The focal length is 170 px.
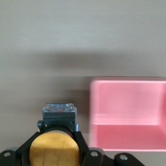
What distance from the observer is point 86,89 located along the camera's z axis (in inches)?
12.15

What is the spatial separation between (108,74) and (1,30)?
205 mm

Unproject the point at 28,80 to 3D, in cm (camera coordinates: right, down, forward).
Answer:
(-10.1, -0.4, 29.8)

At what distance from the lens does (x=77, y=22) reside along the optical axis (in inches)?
11.15

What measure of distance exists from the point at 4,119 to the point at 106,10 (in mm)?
272

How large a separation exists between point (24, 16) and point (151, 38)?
22.4cm

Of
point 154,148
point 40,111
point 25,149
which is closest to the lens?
point 25,149

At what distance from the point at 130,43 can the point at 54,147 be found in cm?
23.6

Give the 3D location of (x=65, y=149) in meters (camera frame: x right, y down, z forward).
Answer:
(-0.013, 0.049, 0.121)

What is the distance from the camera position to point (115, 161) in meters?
0.11

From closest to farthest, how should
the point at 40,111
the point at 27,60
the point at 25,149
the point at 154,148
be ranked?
the point at 25,149
the point at 154,148
the point at 27,60
the point at 40,111

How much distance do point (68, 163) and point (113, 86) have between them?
0.671 ft

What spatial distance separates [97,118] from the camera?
1.051ft

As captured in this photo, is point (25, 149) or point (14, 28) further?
point (14, 28)

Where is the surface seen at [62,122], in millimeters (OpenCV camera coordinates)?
(-20, 38, 159)

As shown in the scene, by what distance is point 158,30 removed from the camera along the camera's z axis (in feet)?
0.97

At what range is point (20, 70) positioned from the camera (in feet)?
0.96

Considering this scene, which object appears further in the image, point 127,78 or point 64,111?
point 127,78

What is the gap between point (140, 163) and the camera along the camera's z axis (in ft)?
0.35

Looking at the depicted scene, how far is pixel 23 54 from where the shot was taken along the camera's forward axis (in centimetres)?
28.7

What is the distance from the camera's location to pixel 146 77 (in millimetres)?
307

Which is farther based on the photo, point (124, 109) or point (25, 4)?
point (124, 109)
